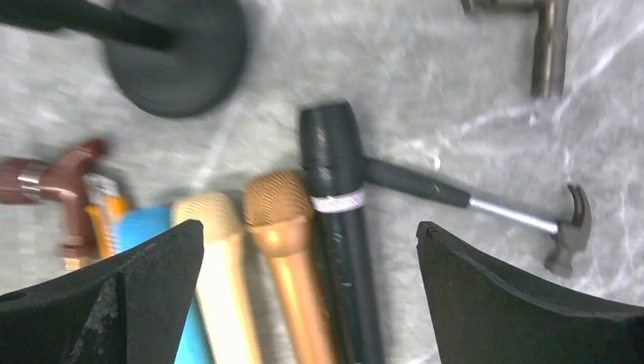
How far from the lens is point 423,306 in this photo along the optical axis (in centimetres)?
29.6

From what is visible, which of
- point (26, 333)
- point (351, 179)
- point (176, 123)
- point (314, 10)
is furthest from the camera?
point (176, 123)

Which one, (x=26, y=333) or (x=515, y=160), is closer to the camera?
(x=26, y=333)

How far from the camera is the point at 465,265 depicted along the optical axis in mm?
97

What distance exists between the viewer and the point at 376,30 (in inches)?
10.57

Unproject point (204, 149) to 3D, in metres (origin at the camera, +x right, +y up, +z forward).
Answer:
(-0.092, 0.026, 0.296)

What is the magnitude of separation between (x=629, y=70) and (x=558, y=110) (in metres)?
0.051

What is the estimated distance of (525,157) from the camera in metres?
0.271

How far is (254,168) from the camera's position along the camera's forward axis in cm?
29.4

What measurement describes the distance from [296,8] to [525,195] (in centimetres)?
21.5

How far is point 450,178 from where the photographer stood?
0.279m

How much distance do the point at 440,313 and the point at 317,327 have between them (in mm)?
176

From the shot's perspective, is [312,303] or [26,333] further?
[312,303]

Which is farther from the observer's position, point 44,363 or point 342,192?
point 342,192

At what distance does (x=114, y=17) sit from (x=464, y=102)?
226 millimetres

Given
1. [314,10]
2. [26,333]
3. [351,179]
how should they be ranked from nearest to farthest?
[26,333] → [351,179] → [314,10]

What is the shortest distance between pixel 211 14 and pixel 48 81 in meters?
0.152

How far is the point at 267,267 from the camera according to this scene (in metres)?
0.306

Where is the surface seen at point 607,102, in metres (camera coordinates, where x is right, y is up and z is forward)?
(0.198, 0.055, 0.259)

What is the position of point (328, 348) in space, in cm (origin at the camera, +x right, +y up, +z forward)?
(0.5, -12.6, 28.4)

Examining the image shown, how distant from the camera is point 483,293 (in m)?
0.087

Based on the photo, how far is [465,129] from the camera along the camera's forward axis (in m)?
0.272

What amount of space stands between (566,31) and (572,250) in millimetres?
148
